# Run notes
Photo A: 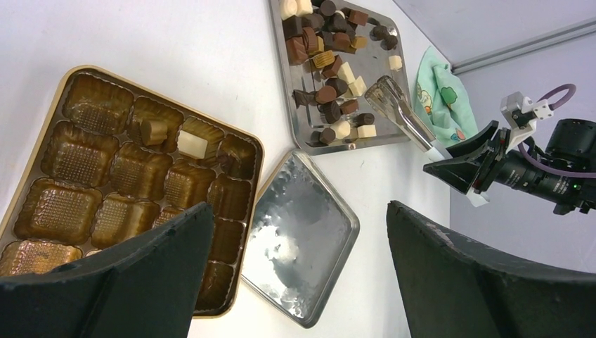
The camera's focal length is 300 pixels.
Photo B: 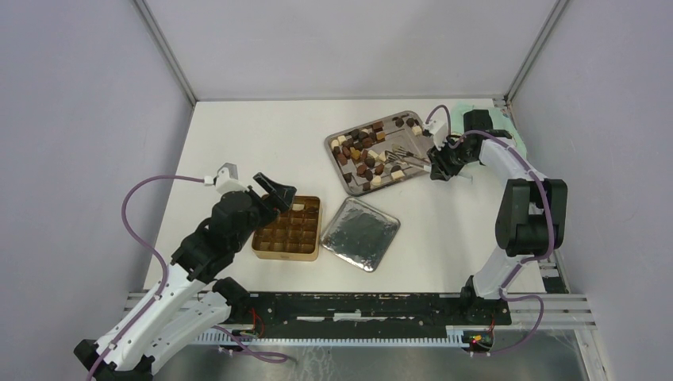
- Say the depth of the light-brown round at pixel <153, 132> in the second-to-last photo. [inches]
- By my estimate, the light-brown round at pixel <153, 132> in the second-to-last photo is 10.9 inches from the camera.
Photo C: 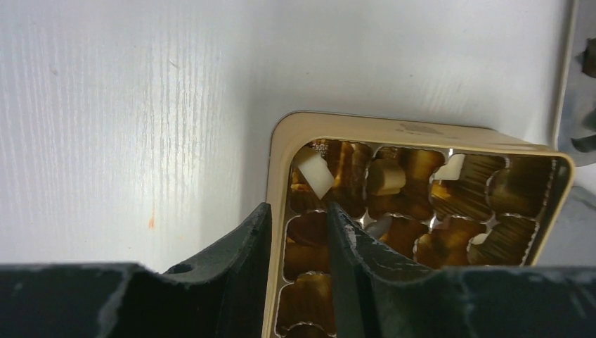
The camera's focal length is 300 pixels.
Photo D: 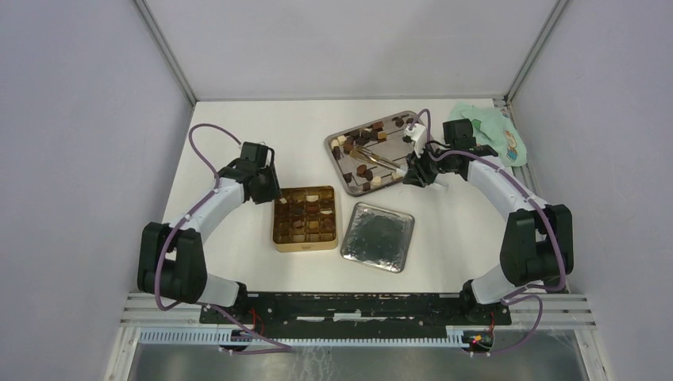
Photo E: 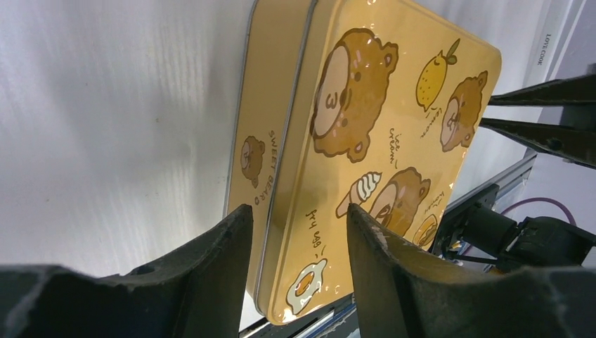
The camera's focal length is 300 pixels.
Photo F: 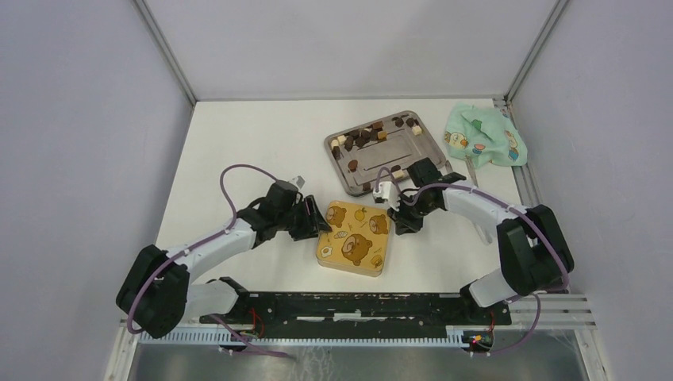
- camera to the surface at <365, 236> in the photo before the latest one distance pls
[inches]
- Along the camera's viewing axis, the surface at <365, 236> in the photo before the latest one is 3.9 inches out.
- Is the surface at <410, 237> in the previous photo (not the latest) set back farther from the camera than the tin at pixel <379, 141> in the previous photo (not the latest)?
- Yes.
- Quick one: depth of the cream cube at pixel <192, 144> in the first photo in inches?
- The scene depth at the cream cube at pixel <192, 144> in the first photo is 11.9 inches.
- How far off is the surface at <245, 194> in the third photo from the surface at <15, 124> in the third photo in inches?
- The surface at <15, 124> in the third photo and the surface at <245, 194> in the third photo sit about 5.2 inches from each other.
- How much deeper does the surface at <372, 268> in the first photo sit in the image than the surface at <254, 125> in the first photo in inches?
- The range offset of the surface at <372, 268> in the first photo beyond the surface at <254, 125> in the first photo is 5.2 inches.
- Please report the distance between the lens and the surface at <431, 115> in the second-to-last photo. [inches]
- The surface at <431, 115> in the second-to-last photo has a depth from the camera of 7.5 inches.
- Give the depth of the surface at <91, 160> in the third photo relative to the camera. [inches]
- The surface at <91, 160> in the third photo appears at a camera distance of 7.1 inches.
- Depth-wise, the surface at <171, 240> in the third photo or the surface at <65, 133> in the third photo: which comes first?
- From the camera's viewpoint, the closer of the surface at <171, 240> in the third photo and the surface at <65, 133> in the third photo is the surface at <65, 133> in the third photo.
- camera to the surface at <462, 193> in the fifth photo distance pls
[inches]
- Relative to the camera, the surface at <462, 193> in the fifth photo sits at a depth of 17.5 inches.
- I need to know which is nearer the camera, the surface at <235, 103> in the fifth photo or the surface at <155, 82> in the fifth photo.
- Checking the surface at <235, 103> in the fifth photo against the surface at <155, 82> in the fifth photo, the one with less depth is the surface at <155, 82> in the fifth photo.
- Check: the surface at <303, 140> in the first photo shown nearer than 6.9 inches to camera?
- No.
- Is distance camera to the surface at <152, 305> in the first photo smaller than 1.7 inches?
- No.
